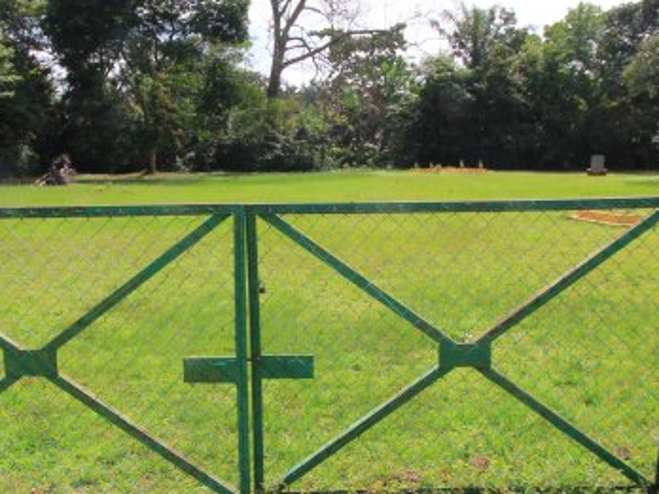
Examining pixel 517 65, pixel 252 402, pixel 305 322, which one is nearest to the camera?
pixel 252 402

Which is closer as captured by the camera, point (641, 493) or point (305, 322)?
point (641, 493)

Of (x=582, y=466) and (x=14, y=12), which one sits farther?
(x=14, y=12)

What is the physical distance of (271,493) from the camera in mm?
3257

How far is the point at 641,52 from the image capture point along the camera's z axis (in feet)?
103

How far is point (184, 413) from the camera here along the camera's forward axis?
4.27 metres

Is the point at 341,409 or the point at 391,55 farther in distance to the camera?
the point at 391,55

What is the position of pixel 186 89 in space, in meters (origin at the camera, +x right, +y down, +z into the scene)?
(-6.65, -7.18, 30.98)

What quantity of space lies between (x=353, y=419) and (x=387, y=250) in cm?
510

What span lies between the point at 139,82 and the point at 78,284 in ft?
81.2

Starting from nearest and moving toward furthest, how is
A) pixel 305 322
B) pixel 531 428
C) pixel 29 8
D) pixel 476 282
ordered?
pixel 531 428 < pixel 305 322 < pixel 476 282 < pixel 29 8

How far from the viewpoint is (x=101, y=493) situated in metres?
3.31

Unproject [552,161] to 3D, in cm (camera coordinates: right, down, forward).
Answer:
(1186, -455, 3808)

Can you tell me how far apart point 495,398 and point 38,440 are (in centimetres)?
284

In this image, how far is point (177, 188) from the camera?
2410 cm

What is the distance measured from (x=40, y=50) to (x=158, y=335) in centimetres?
2936

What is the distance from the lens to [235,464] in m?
3.61

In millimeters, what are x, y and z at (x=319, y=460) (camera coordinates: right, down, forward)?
(-61, 1050, 3296)

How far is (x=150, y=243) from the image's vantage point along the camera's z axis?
10119mm

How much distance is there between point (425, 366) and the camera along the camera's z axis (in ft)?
16.7

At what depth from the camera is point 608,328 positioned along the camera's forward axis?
19.6 ft

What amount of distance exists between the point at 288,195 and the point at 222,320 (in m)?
14.4

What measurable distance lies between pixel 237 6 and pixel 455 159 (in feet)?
47.2
